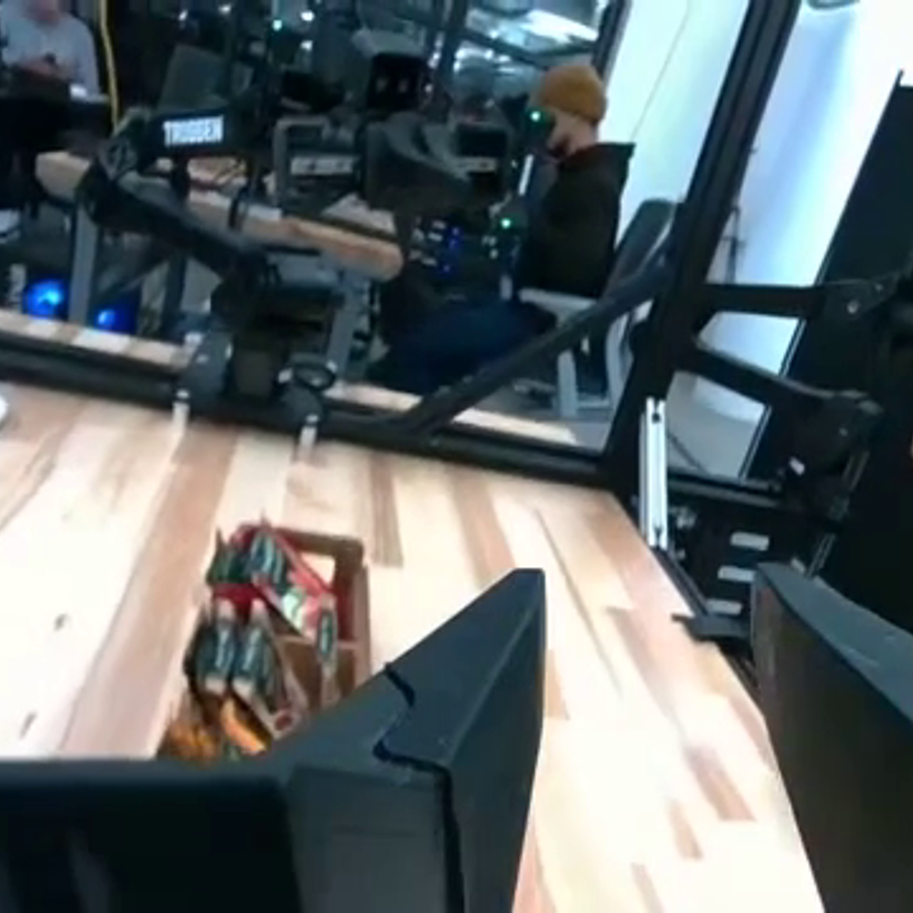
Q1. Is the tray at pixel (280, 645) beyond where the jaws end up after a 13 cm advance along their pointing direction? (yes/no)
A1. yes

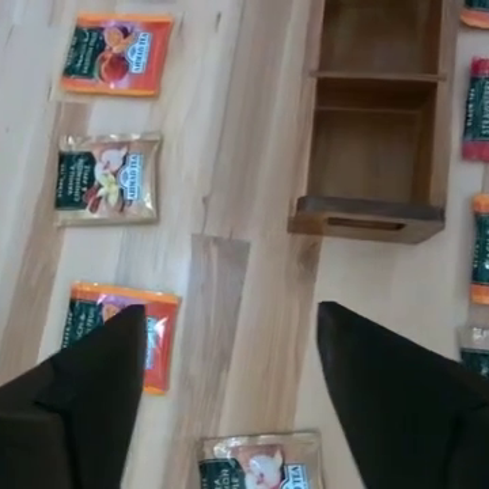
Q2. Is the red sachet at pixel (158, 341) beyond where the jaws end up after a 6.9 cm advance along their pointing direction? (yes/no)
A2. yes

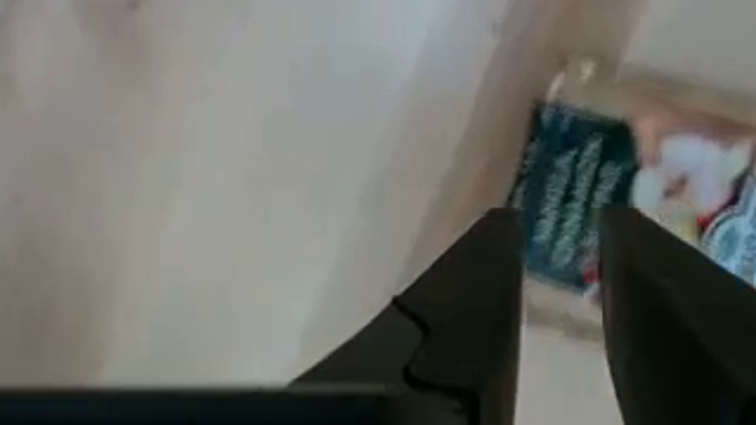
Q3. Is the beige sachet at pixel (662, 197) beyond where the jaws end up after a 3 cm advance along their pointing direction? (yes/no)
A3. yes

